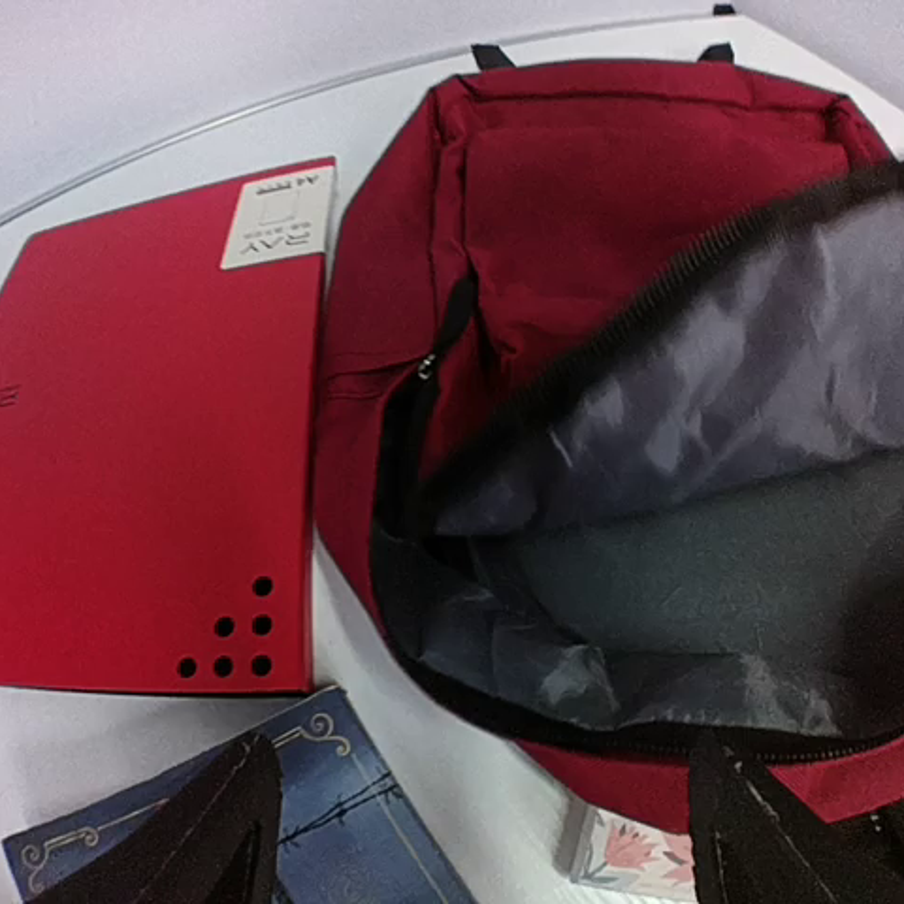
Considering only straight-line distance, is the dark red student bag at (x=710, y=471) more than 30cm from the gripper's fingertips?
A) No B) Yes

A

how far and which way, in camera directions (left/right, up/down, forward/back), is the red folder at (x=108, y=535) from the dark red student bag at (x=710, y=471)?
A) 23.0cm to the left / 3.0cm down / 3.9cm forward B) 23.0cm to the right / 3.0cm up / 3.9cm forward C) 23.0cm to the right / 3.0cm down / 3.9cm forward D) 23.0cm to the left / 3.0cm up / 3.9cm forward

A

